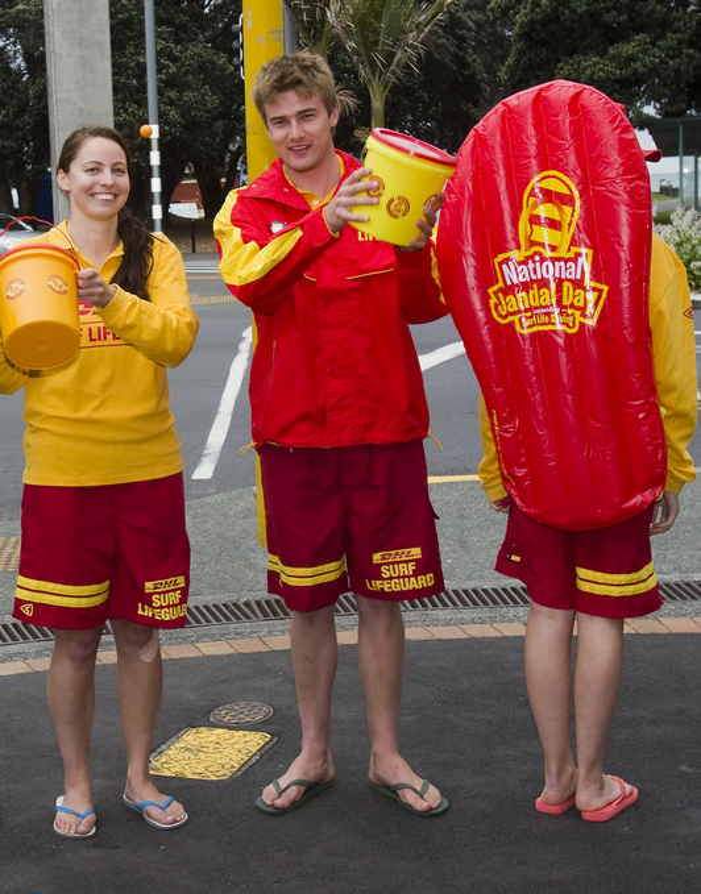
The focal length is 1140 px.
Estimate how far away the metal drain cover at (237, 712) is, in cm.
392.6
